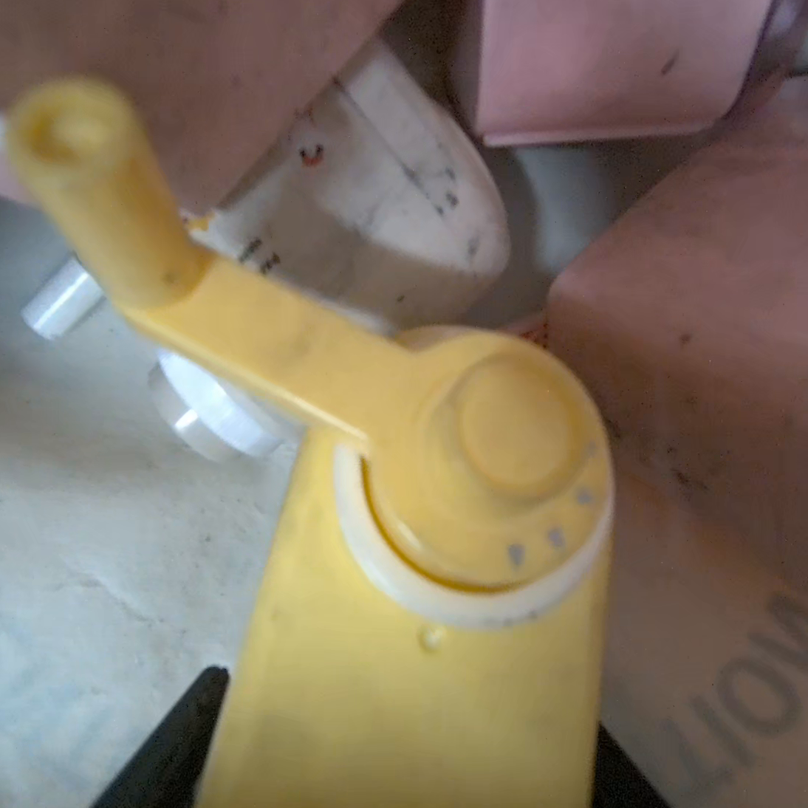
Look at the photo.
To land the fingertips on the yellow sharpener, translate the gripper 0.3 inches to the right, 2.2 inches up and 0.7 inches back.
